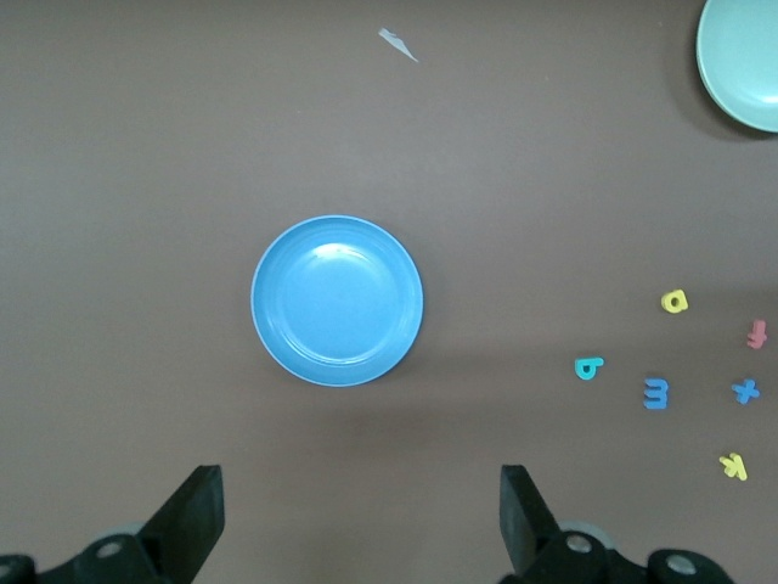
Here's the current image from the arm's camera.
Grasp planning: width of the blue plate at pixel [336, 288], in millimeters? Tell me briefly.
Edge to edge, the blue plate at pixel [336, 288] spans 196mm.
